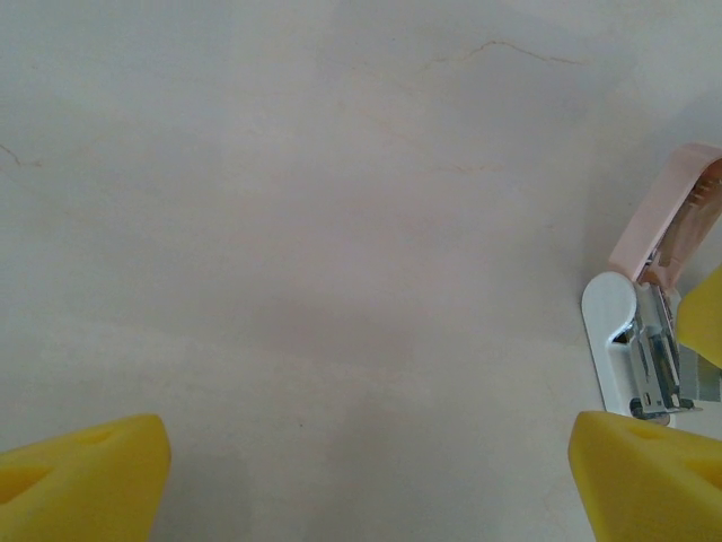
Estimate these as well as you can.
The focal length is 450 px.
<question>Which is closer to where the photo was taken from, the point at column 317, row 246 or the point at column 702, row 490?</question>
<answer>The point at column 702, row 490.</answer>
<question>Which is closer to where the photo was taken from, the stapler at column 632, row 328 or the point at column 260, row 410?</question>
<answer>The point at column 260, row 410.</answer>
<question>Which is closer to where the photo was taken from, the point at column 173, row 282 or the point at column 375, row 46?</question>
<answer>The point at column 173, row 282.</answer>
<question>Which is closer to where the photo was taken from, the point at column 490, row 71 or the point at column 117, row 33?</question>
<answer>The point at column 117, row 33.</answer>
<question>What distance separates the point at column 173, row 282 from the stapler at column 632, row 328? (Unit: inches)</question>
<answer>About 6.7 in.</answer>
